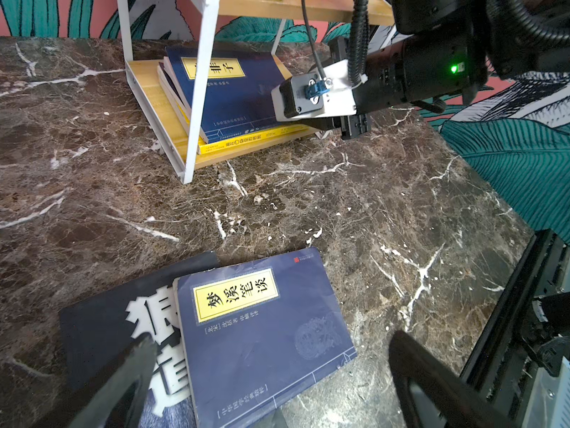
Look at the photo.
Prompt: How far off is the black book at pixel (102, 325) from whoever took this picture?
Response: ~20.6 cm

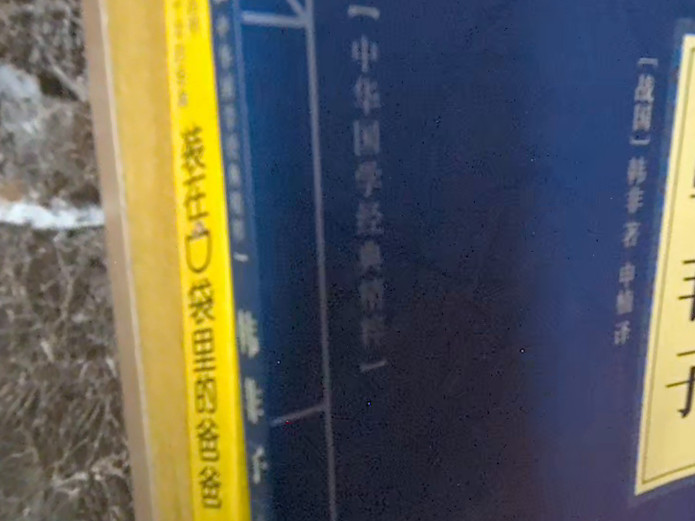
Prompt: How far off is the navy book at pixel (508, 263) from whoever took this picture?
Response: ~10.9 cm

